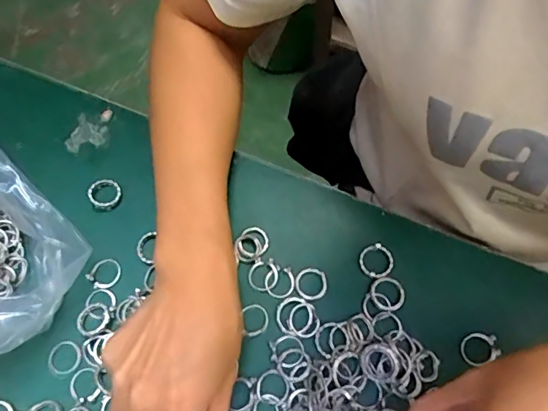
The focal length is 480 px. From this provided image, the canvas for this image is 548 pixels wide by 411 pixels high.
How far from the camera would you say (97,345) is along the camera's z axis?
0.324 meters

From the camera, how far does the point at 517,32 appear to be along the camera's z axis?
0.676ft

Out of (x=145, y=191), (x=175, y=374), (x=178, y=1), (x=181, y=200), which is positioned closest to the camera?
(x=175, y=374)

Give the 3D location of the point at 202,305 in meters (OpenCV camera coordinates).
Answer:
(-0.041, 0.058, 0.274)

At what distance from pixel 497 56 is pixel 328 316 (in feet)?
0.643

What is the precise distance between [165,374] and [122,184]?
0.168m

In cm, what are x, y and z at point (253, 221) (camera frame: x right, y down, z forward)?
(-1.6, 1.2, 35.6)

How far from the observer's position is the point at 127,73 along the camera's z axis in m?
1.331

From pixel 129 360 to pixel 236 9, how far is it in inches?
8.57

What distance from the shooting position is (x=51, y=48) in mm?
1289

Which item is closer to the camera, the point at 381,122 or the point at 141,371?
the point at 141,371

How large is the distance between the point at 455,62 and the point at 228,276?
171mm

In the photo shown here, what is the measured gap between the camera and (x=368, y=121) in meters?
0.453

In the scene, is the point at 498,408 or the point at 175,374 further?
the point at 175,374

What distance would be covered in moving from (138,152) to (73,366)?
0.162m

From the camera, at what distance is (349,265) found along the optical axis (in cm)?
34.4

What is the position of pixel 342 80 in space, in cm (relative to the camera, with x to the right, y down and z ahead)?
(8.4, -15.4, 58.7)

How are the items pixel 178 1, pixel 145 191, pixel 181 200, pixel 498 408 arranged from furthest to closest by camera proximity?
pixel 145 191, pixel 178 1, pixel 181 200, pixel 498 408

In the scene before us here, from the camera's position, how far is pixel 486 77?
0.221 meters

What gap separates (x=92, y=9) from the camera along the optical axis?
1.425 meters

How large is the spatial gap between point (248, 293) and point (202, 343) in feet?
0.262

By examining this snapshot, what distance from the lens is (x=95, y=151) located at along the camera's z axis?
38.7 centimetres

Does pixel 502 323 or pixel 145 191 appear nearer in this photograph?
pixel 502 323
